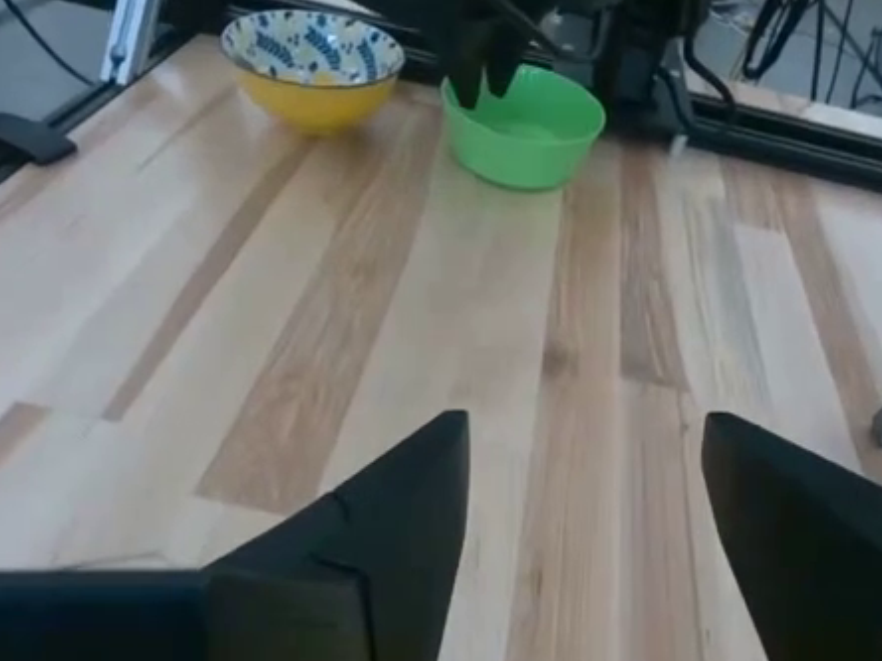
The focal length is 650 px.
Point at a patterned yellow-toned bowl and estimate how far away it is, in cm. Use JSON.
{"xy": [316, 60], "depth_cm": 48.4}
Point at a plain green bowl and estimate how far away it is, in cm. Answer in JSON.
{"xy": [511, 139], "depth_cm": 42.6}
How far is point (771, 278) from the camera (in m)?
0.444
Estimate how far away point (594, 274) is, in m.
0.409
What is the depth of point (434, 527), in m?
0.082
